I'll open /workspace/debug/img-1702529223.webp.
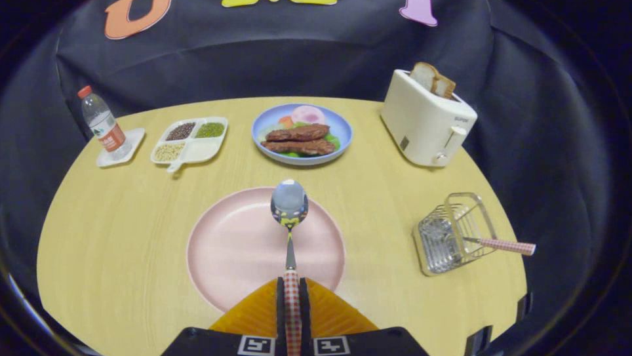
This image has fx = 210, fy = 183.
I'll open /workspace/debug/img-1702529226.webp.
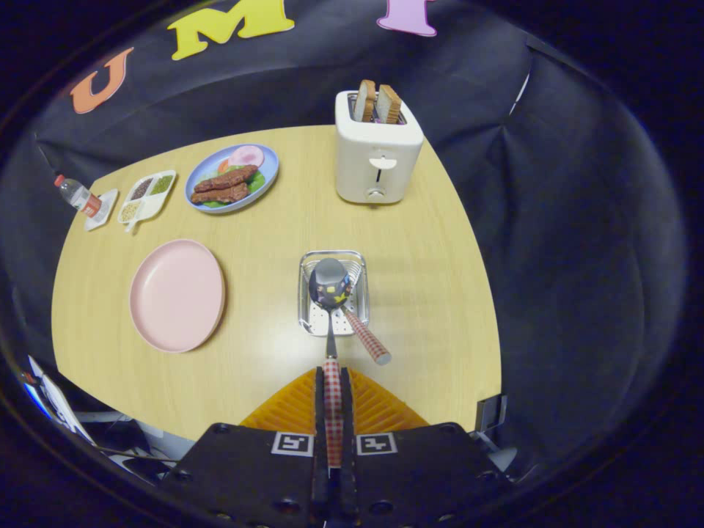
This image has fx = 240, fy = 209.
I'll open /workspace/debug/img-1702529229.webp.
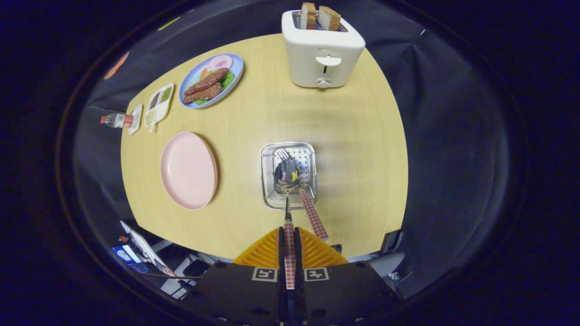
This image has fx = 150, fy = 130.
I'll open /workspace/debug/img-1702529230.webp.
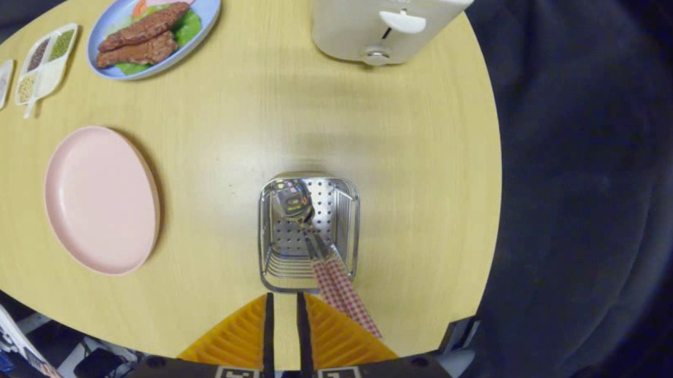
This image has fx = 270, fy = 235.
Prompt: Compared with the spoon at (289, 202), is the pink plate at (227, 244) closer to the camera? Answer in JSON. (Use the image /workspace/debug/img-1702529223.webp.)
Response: {"value": false}

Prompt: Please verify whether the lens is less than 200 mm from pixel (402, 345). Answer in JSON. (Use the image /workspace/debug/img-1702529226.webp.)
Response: {"value": false}

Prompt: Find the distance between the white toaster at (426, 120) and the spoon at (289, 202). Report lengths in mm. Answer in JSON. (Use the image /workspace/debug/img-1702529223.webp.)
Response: {"value_mm": 315}

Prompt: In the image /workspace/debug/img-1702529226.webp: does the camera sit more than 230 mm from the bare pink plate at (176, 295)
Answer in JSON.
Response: {"value": true}

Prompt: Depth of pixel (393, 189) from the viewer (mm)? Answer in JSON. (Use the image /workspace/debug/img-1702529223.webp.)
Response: {"value_mm": 378}

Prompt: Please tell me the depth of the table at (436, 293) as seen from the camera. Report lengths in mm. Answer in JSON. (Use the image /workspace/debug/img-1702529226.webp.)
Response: {"value_mm": 370}

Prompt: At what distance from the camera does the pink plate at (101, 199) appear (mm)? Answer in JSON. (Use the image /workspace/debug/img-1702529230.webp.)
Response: {"value_mm": 245}

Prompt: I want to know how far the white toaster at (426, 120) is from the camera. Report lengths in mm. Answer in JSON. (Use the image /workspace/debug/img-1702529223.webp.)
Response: {"value_mm": 341}

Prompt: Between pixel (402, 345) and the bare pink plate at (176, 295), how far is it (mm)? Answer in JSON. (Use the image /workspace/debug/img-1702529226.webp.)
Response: {"value_mm": 383}

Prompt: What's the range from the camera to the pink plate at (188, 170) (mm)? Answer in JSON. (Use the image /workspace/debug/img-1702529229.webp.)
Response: {"value_mm": 307}

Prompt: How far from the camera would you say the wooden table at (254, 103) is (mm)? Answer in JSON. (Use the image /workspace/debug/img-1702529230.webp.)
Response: {"value_mm": 283}

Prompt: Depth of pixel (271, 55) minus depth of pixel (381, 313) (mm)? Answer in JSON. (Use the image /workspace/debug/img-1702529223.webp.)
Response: {"value_mm": 326}

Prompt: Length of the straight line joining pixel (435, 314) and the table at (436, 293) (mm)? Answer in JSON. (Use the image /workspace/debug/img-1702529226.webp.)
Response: {"value_mm": 41}

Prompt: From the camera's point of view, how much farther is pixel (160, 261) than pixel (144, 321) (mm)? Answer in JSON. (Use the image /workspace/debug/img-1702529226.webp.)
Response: {"value_mm": 51}

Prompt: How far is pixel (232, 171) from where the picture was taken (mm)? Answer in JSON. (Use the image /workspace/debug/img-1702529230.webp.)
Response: {"value_mm": 286}

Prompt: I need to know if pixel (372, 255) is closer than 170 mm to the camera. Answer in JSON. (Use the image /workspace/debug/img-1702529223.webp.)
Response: {"value": false}

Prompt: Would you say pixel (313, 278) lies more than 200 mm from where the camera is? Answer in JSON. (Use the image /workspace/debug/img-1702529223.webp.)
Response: {"value": true}

